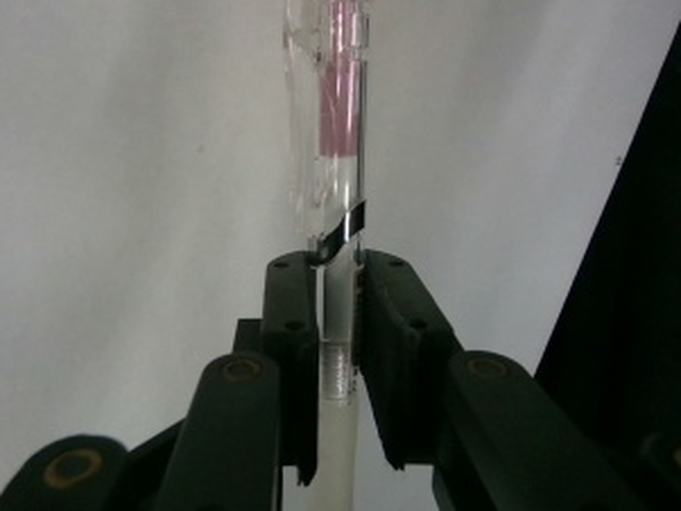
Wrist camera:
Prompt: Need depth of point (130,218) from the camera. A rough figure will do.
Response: approx. 143 millimeters

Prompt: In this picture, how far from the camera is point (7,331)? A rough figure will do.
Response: approx. 138 millimeters

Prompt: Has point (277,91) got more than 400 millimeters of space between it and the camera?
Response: no

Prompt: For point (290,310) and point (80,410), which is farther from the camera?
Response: point (80,410)

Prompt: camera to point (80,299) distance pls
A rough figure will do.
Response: approx. 143 millimeters

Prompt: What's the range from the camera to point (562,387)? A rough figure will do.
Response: approx. 202 millimeters

